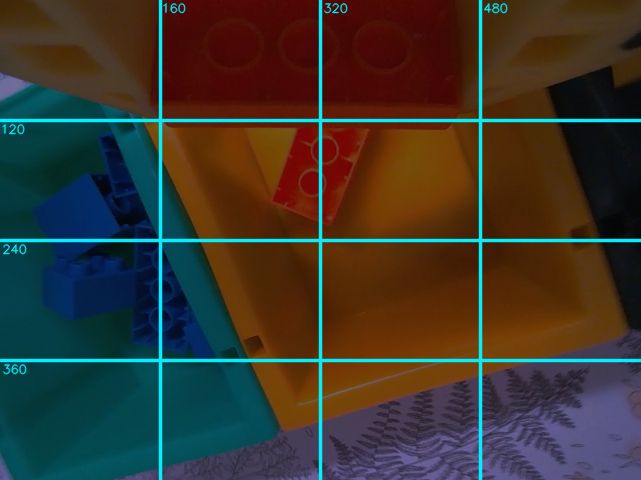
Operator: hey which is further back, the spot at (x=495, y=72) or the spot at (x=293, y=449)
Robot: spot at (x=293, y=449)
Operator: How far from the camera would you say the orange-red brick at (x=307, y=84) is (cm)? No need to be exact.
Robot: 7
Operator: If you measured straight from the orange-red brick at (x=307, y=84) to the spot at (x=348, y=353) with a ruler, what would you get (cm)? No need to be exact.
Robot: 12
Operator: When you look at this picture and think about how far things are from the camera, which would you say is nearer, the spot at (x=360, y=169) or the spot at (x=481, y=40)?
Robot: spot at (x=481, y=40)
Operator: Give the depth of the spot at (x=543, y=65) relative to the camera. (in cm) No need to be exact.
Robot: 7
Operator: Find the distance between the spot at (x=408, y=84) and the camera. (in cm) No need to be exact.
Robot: 8
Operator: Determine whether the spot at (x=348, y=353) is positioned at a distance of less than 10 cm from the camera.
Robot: No
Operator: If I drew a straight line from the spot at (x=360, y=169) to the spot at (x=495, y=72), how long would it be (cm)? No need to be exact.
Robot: 13
